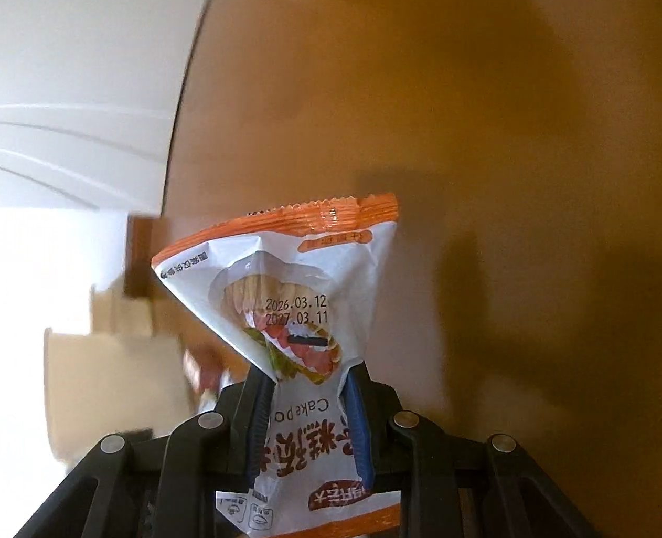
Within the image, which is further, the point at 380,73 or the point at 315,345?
the point at 380,73

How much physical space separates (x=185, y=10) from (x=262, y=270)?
1003mm

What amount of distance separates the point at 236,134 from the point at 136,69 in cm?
61.4

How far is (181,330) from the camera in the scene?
499 mm

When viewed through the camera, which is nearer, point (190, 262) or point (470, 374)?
point (190, 262)

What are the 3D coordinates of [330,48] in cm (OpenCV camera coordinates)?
(0.3, -16.4, 20.2)

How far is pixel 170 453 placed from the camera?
5.9 centimetres

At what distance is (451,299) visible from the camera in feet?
0.443

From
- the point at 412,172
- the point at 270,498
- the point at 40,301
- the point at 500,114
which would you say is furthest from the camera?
the point at 40,301

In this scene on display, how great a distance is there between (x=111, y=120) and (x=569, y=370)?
35.77 inches

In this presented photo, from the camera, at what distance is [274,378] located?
96 mm

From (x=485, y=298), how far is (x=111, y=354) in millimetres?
569

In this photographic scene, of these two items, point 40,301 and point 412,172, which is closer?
point 412,172

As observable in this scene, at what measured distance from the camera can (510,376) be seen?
11.0 cm

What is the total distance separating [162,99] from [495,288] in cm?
88.0

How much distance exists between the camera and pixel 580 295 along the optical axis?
91 millimetres

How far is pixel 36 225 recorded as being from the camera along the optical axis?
2.286 ft

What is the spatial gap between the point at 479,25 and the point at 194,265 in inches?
6.65

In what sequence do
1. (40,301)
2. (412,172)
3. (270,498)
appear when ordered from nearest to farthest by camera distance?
(270,498)
(412,172)
(40,301)

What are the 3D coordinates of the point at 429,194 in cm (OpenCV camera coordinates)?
(4.7, -3.5, 14.5)

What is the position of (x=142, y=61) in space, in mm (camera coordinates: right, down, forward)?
(-480, -552, 617)

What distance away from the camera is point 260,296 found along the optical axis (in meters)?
0.098

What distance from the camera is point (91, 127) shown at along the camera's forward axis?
0.577m
